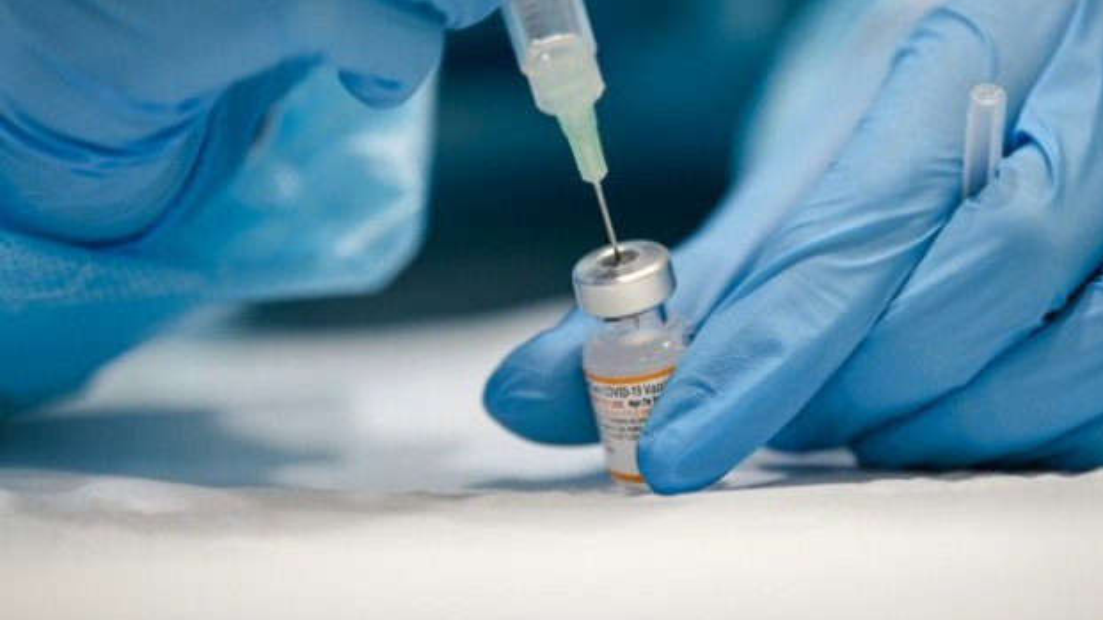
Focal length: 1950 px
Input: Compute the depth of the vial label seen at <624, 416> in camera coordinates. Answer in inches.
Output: I'd estimate 10.8 inches.
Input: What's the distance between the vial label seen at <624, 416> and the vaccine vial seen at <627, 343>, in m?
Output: 0.011 meters
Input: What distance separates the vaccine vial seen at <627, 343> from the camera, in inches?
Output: Around 11.0 inches.
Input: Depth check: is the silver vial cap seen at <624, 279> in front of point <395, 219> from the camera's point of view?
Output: Yes
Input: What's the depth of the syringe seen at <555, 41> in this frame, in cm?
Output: It's roughly 27.2 centimeters from the lens.
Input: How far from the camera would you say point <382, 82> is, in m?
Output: Looks like 0.275 meters.
